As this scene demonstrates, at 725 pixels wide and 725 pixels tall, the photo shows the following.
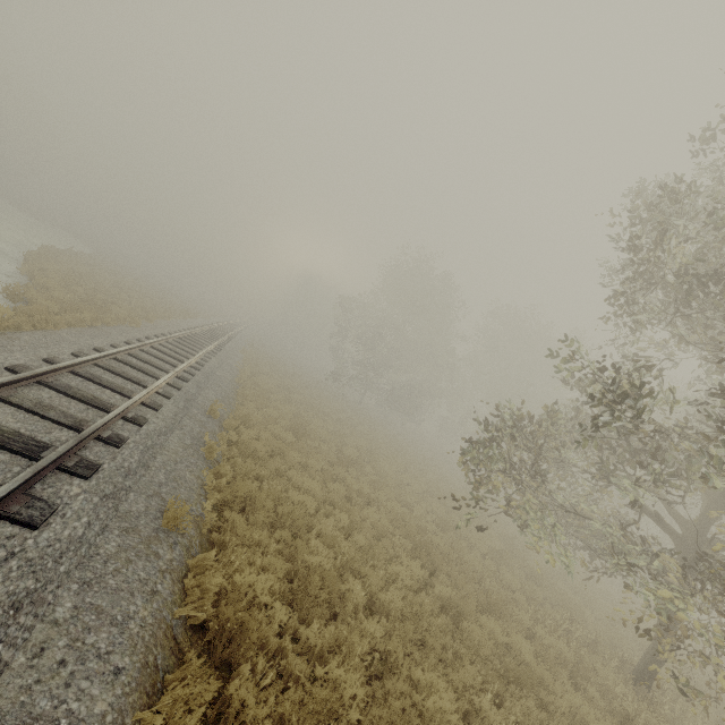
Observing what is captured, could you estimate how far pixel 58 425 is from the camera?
593cm

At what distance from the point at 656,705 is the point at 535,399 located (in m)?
32.8

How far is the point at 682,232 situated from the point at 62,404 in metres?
11.4

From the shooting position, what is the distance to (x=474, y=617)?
7852 millimetres

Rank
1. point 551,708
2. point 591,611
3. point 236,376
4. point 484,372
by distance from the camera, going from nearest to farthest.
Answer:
point 551,708 < point 591,611 < point 236,376 < point 484,372

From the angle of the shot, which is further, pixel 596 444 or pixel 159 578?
pixel 596 444

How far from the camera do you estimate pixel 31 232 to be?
33.9 m

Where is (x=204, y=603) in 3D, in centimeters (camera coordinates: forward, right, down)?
(471, -205, 313)

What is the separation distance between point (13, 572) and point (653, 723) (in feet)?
37.9

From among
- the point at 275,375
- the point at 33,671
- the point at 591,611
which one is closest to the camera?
the point at 33,671

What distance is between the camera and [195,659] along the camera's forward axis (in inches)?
151

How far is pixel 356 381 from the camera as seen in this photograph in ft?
112

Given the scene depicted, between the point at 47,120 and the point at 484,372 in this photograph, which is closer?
the point at 484,372

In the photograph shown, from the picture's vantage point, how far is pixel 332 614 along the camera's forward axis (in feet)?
20.5

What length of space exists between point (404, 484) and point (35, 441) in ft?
49.0

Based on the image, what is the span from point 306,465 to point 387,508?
3.03 metres

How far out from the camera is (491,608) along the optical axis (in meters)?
9.01

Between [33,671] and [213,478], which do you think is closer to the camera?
[33,671]

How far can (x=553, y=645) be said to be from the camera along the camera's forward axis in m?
8.73

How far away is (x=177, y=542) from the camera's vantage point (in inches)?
206

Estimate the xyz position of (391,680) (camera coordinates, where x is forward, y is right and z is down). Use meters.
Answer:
(5.18, 0.41, 4.54)
